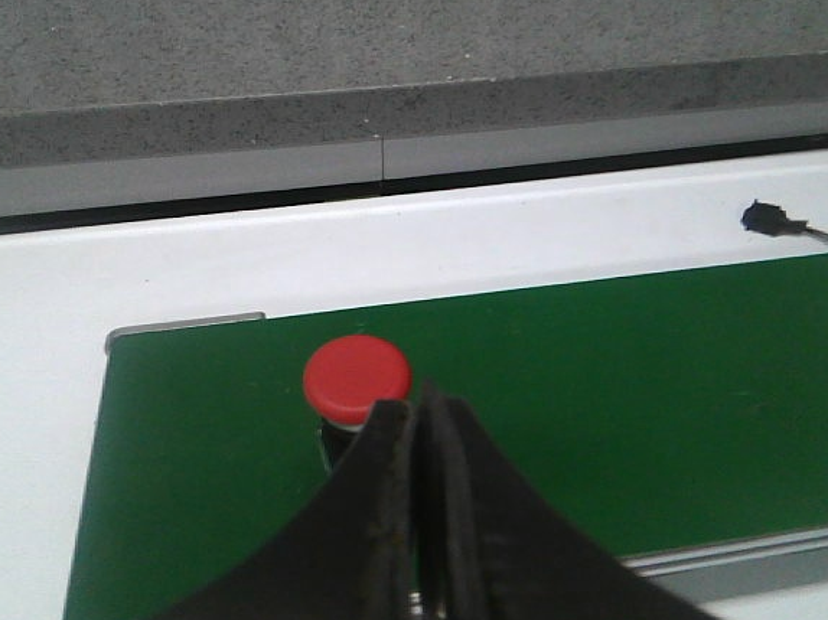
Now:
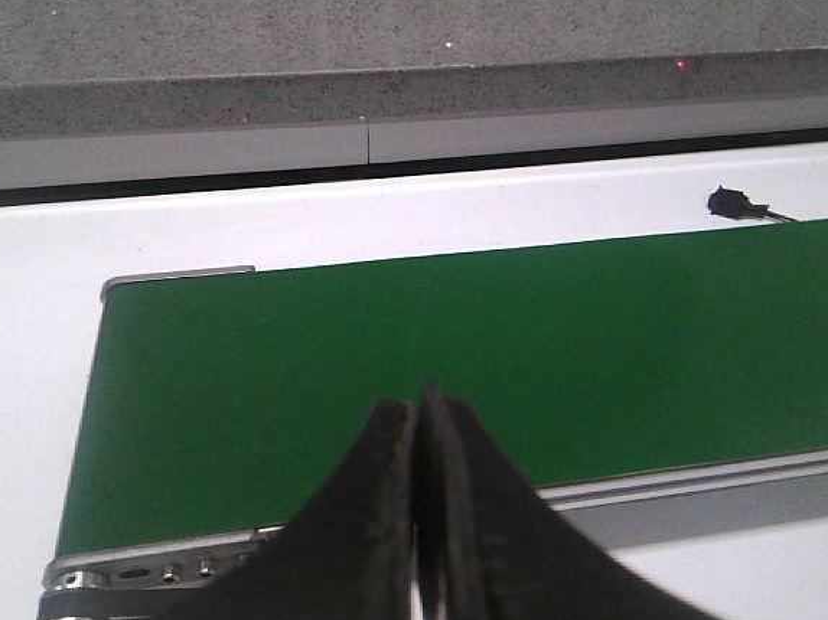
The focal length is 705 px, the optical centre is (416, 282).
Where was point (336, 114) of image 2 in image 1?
[349, 133]
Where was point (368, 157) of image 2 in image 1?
[383, 174]
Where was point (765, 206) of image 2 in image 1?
[803, 222]
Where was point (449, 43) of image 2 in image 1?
[468, 54]
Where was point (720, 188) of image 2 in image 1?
[755, 202]
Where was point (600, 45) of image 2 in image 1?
[629, 52]
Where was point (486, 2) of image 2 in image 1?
[506, 3]
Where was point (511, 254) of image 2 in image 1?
[534, 295]
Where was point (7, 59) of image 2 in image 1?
[5, 84]
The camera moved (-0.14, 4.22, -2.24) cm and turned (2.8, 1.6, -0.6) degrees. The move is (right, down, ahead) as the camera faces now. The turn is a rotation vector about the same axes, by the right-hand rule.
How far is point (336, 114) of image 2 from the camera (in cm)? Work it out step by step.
Same point in image 1: (349, 133)
Lens distortion: small
Corrected for the turn = (349, 133) rotated by (-2.8, -1.6, 0.6) degrees = (331, 167)
Disparity in y = 167 − 114 = 53 px
Pixels from centre = 167 − 282 = -115 px
Depth = (focal length × move down − pixels from centre × move ahead) / disparity = (705 × 4.22 − (-115) × (-2.24)) / 53 = (2975.1 − 257.6) / 53 = 2717.5 / 53 = 51.3 cm
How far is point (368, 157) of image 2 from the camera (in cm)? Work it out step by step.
Same point in image 1: (383, 174)
Lens distortion: small
Corrected for the turn = (383, 174) rotated by (-2.8, -1.6, 0.6) degrees = (364, 208)
Disparity in y = 208 − 157 = 51 px
Pixels from centre = 208 − 282 = -74 px
Depth = (focal length × move down − pixels from centre × move ahead) / disparity = (705 × 4.22 − (-74) × (-2.24)) / 51 = (2975.1 − 165.76) / 51 = 2809.34 / 51 = 55.1 cm
